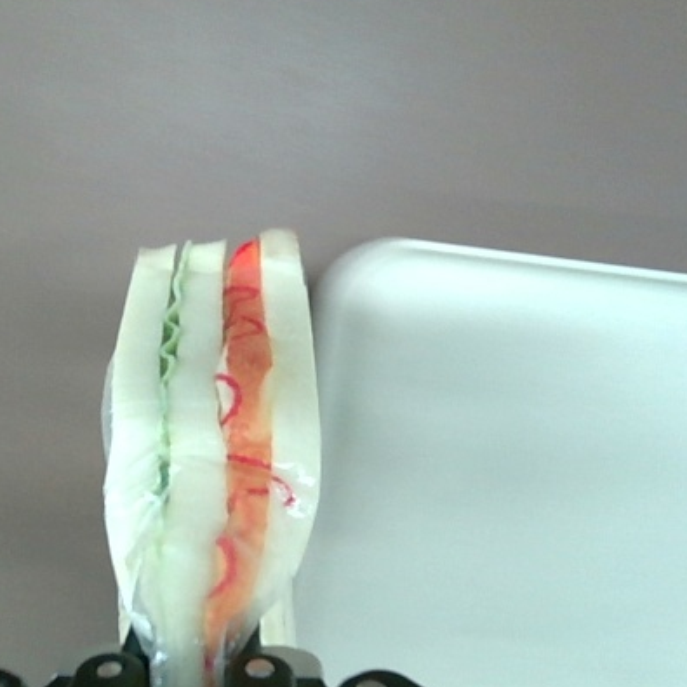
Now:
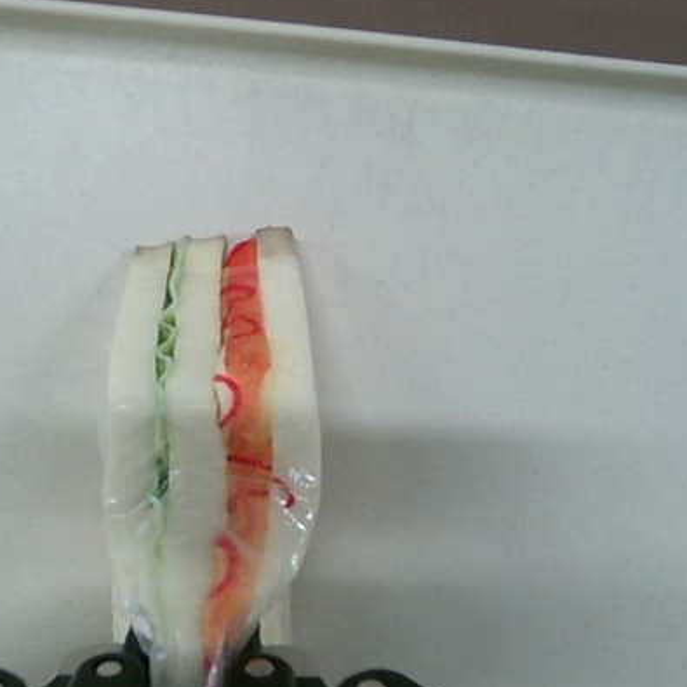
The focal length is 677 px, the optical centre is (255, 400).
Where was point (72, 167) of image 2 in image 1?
[625, 361]
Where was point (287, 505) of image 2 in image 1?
moved
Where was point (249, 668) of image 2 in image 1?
on the gripper
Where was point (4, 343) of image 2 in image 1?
[553, 467]
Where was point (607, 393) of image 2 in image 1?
out of view
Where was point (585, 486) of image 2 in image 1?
out of view
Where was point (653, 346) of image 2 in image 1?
out of view
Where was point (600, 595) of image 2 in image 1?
out of view
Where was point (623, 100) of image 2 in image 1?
out of view
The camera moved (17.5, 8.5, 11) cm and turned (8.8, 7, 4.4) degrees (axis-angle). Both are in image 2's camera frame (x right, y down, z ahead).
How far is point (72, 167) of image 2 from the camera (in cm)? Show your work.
Match in image 1: (625, 361)
Lens distortion: small
Without the rotation = (625, 361) rotated by (-8.8, -7, -4.4) degrees = (524, 441)
Shift in x = 524 - 72 = 452 px
Pixels from centre = 524 - 255 = 269 px
Depth = (focal length × move right - pixels from centre × move ahead) / shift = (677 × 17.5 - 269 × 11) / 452 = (11847.5 - 2959) / 452 = 8888.5 / 452 = 19.7 cm
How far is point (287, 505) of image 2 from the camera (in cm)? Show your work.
Match in image 1: it moved, so can't triangulate
Estimated depth ≈ 13.9 cm
